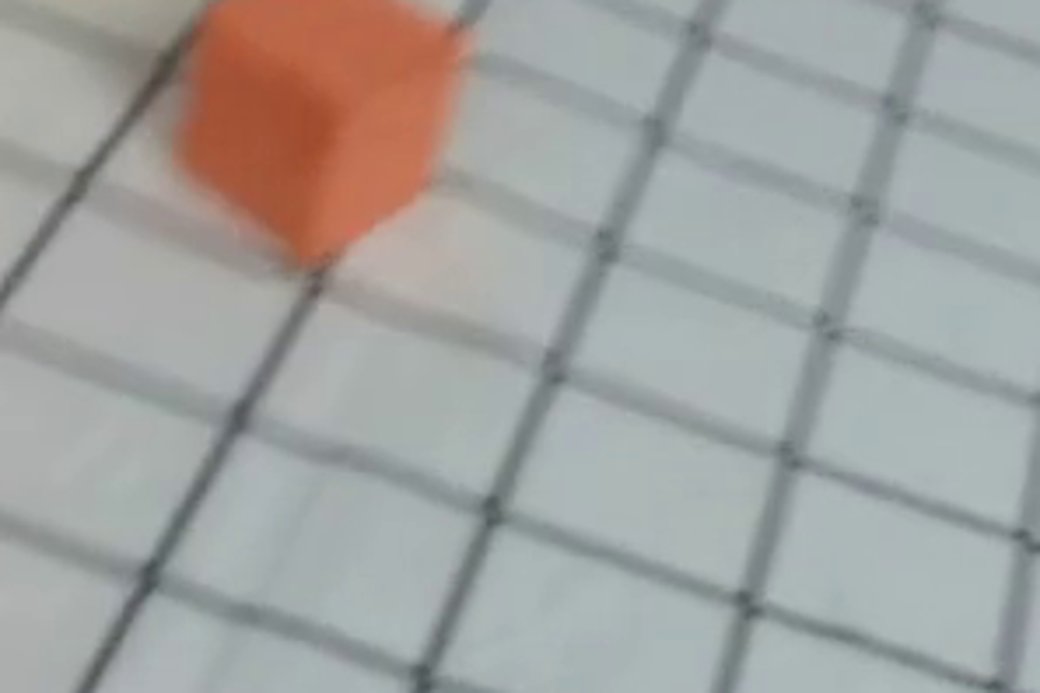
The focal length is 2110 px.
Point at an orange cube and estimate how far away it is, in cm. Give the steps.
Position in the image: (320, 92)
Edge pixels: (210, 9), (426, 183)
Span in pixels = sqrt((426 - 210)^2 + (183 - 9)^2) = 277 px
Real span: about 5.0 cm
Distance = focal length * real span / span in pixels = 2110 * 5.0 / 277 = 38.1 cm
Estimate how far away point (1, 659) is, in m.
0.310
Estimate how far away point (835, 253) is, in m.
0.413
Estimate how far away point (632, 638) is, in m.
0.343
